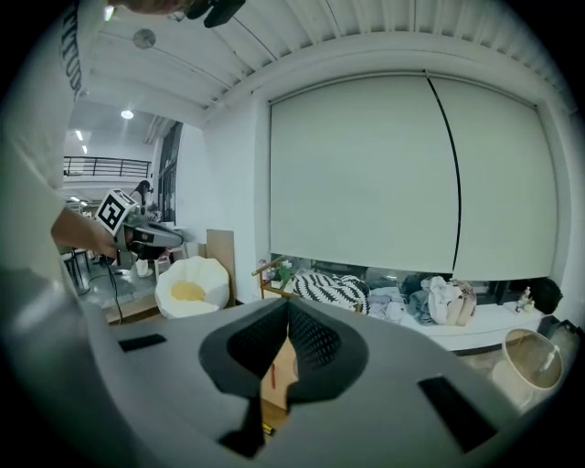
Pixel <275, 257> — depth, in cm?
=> about 156.2 cm
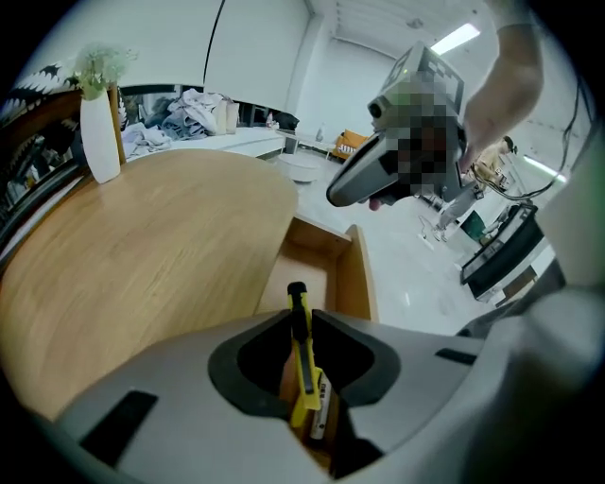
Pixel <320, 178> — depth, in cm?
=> about 176.4 cm
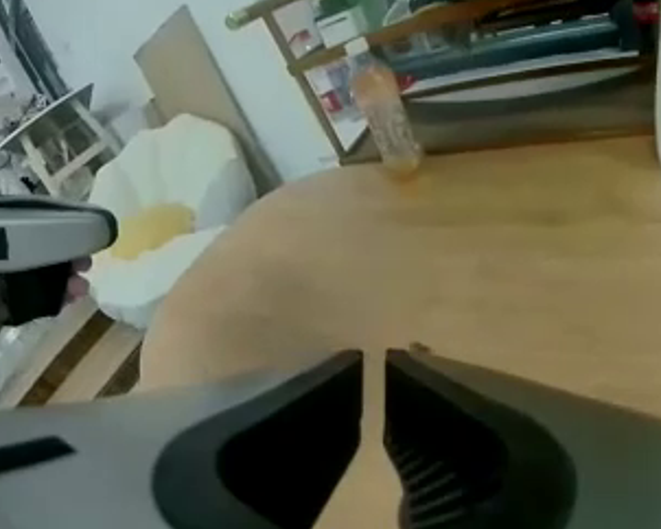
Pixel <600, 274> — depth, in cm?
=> about 24.2 cm
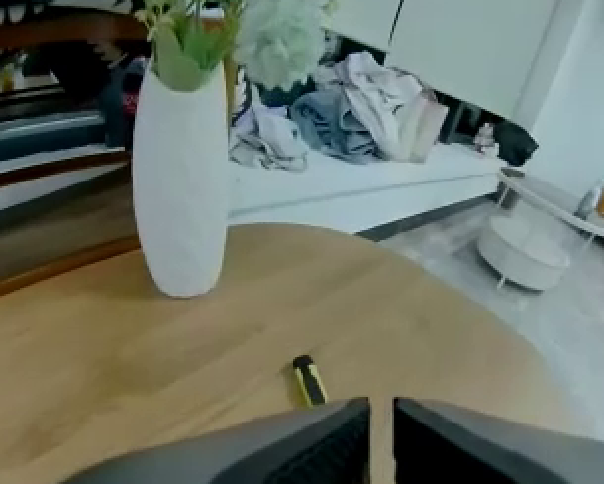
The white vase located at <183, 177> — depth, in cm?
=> about 22.0 cm
